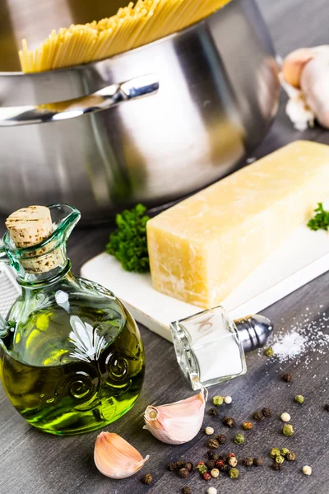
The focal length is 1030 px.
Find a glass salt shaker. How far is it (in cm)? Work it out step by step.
Location: (217, 345)
Edge pixels: (177, 358), (272, 326)
Apparent size = √((272 - 177)² + (358 - 326)²) = 100 px
Physical size ≈ 5.4 cm
Distance = focal length × physical size / apparent size = 1030 × 5.4 / 100 = 55.6 cm
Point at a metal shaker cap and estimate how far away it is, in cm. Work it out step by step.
Location: (254, 331)
Edge pixels: (241, 342), (269, 319)
Apparent size = √((269 - 241)² + (342 - 319)²) = 36 px
Physical size ≈ 2.0 cm
Distance = focal length × physical size / apparent size = 1030 × 2.0 / 36 = 57.2 cm
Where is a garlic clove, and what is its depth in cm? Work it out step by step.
Location: (176, 419)
Edge pixels: (147, 430), (204, 408)
Apparent size = √((204 - 147)² + (430 - 408)²) = 61 px
Physical size ≈ 3.1 cm
Distance = focal length × physical size / apparent size = 1030 × 3.1 / 61 = 52.3 cm
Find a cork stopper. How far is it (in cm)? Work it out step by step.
Location: (33, 235)
Edge pixels: (24, 207), (44, 272)
Apparent size = √((44 - 24)² + (272 - 207)²) = 68 px
Physical size ≈ 3.3 cm
Distance = focal length × physical size / apparent size = 1030 × 3.3 / 68 = 50.0 cm
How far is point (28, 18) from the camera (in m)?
0.730
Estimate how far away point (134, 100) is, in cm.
62.9
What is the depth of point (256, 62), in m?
0.684
